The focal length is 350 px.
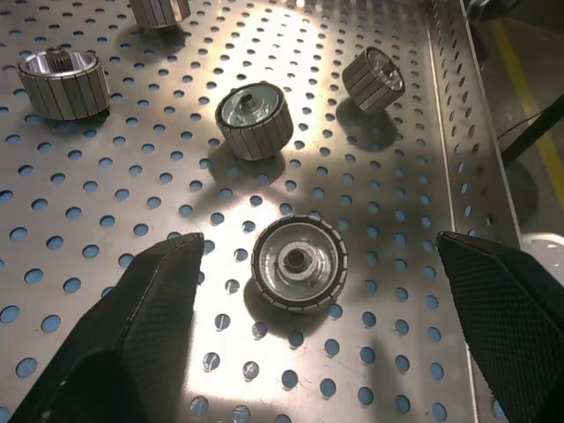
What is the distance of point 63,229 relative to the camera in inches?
5.60

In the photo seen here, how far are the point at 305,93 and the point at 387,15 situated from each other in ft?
0.501

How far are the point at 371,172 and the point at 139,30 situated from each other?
0.582 ft

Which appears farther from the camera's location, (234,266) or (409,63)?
(409,63)

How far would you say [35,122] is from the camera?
0.168 meters

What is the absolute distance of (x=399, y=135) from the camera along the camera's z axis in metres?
0.219

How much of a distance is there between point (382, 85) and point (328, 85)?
0.046 m

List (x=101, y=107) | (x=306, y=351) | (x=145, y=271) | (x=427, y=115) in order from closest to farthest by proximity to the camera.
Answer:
(x=145, y=271) → (x=306, y=351) → (x=101, y=107) → (x=427, y=115)

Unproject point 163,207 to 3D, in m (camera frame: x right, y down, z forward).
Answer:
(-0.055, -0.002, 0.157)

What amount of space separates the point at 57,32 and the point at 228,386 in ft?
0.747

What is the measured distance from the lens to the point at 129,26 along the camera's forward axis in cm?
22.4

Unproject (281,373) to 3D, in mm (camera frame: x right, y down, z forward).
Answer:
(-1, 60, 126)

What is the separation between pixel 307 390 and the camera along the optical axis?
124 mm

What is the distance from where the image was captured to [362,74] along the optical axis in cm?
20.0

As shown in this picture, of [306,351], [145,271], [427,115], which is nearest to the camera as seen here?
[145,271]

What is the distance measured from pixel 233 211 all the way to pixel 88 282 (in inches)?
2.63

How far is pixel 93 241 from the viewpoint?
14.2 centimetres

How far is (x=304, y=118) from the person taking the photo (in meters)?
0.209

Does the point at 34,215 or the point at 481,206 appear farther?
the point at 481,206

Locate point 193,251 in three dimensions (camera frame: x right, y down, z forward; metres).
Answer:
(-0.025, 0.011, 0.097)

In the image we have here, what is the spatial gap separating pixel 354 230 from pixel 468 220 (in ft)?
0.227

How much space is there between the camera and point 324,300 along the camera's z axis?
123 mm

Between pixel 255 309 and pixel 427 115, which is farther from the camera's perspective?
pixel 427 115
